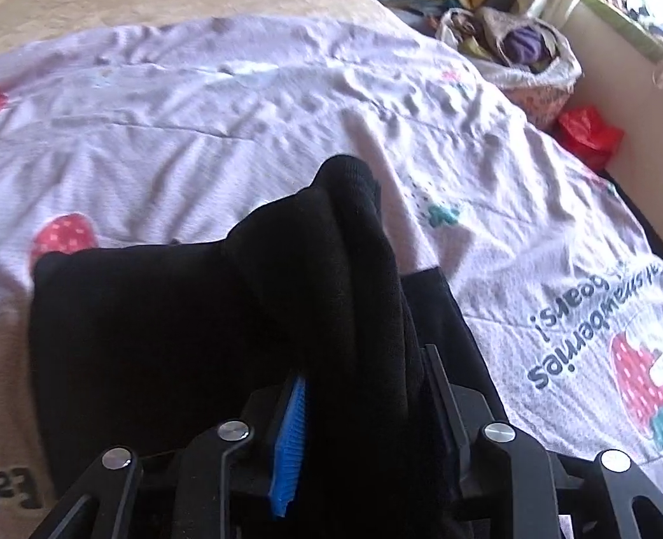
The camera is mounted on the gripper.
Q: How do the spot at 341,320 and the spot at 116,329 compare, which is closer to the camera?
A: The spot at 341,320
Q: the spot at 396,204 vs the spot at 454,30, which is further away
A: The spot at 454,30
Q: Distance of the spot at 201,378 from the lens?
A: 15.8 cm
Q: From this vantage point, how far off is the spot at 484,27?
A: 114.2 cm
